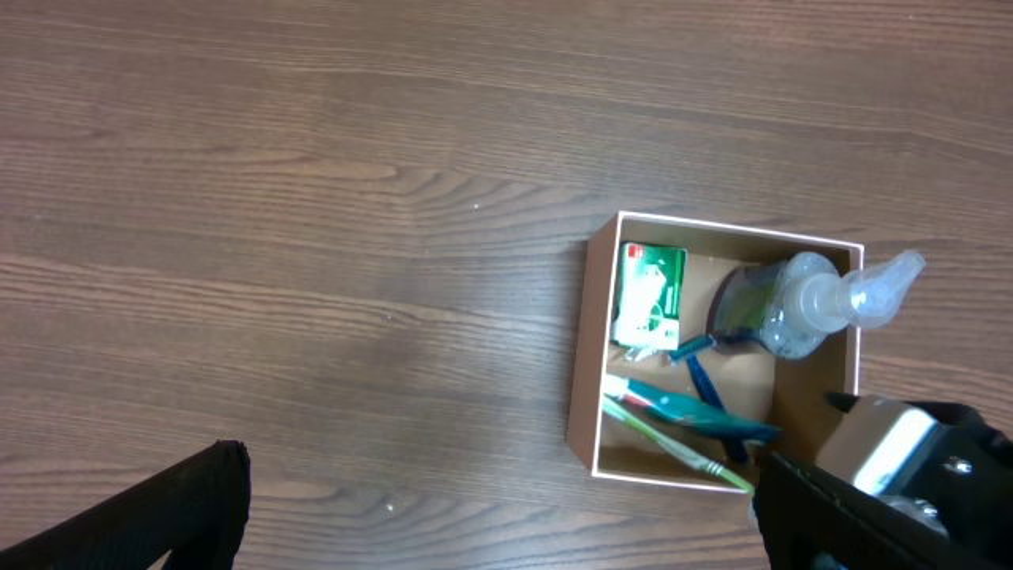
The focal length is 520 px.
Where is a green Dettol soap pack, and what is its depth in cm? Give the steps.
Pixel: (652, 263)
Edges: (644, 348), (654, 245)
Size in pixels = √((654 − 644)² + (348 − 245)²) = 103 px
True size ≈ 8.7 cm
Depth = focal length × true size ÷ size in pixels = 520 × 8.7 ÷ 103 = 43.9 cm
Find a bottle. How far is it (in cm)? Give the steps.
Pixel: (785, 301)
Edges: (816, 253), (817, 345)
Size in pixels = √((817 − 816)² + (345 − 253)²) = 92 px
True size ≈ 6.6 cm
Depth = focal length × true size ÷ size in pixels = 520 × 6.6 ÷ 92 = 37.3 cm
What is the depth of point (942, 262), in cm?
48.5
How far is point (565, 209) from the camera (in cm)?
46.9
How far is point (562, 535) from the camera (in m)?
0.438
